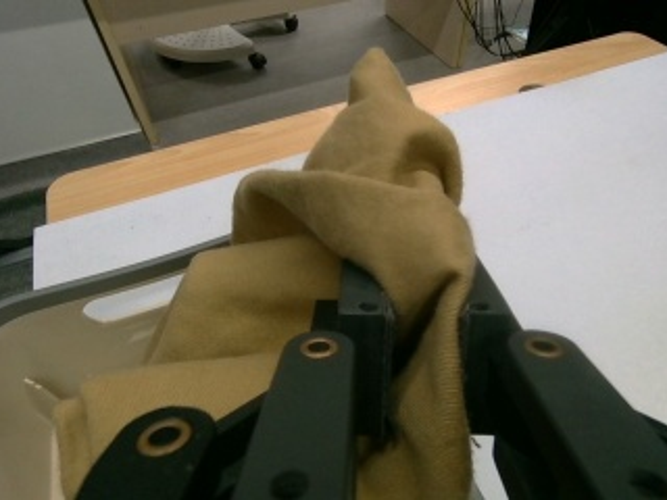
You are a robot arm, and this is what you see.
Input: Distance between the cloth at pixel [374, 198] and the surface at [634, 403] please
Answer in mm.
Output: About 271 millimeters.
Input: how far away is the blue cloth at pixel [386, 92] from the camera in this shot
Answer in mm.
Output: I don't see the blue cloth anywhere in the frame.
